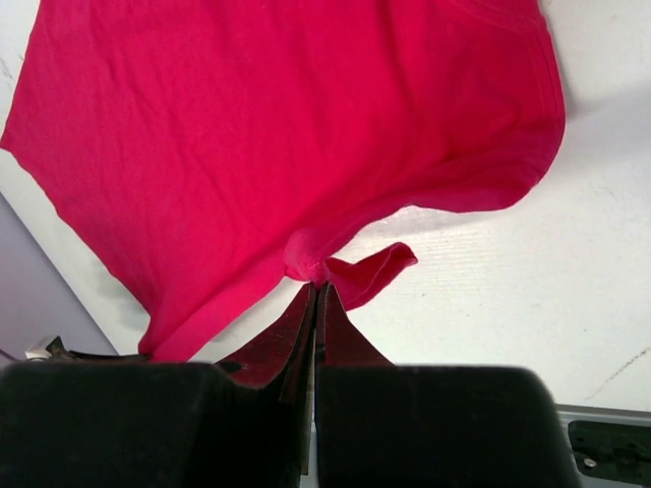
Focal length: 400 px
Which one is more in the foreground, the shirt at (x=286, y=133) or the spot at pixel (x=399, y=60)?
the spot at pixel (x=399, y=60)
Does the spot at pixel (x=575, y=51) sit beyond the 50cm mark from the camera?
no
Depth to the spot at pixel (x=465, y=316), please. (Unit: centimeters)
about 38.4cm
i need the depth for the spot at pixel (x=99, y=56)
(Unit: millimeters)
about 420mm
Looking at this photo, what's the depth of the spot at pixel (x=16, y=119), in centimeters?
about 55.1cm
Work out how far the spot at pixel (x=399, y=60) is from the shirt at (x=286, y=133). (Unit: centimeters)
about 12.3cm
